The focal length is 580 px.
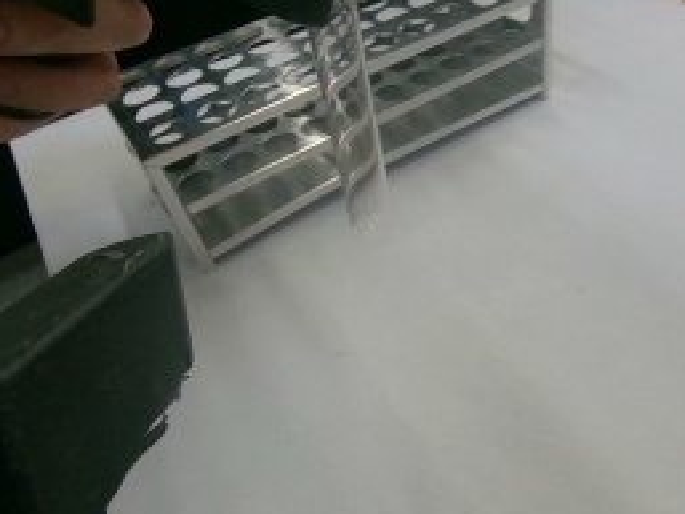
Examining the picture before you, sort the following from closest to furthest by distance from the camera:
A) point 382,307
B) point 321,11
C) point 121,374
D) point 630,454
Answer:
point 121,374
point 321,11
point 630,454
point 382,307

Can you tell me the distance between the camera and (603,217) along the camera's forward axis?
280mm

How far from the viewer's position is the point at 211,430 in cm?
24.8

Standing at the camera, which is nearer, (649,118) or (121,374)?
(121,374)

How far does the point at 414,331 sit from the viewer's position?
10.18 inches

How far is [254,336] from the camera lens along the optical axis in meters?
0.278

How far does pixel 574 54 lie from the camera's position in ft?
1.315

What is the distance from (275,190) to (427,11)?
0.435 ft

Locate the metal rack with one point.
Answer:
[307, 107]

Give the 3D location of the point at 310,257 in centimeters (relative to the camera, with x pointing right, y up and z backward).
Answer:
(-1.5, 0.0, -30.9)

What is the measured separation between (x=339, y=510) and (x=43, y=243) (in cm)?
25.3

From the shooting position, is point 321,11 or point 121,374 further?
point 321,11

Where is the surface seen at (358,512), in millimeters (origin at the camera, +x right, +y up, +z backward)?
(6, -91, -207)

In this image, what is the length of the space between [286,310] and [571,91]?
0.780 feet

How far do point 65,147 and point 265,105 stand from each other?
0.227m

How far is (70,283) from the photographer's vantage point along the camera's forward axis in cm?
7.5

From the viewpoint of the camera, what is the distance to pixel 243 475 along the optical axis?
22.9 cm

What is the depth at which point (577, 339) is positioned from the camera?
235mm
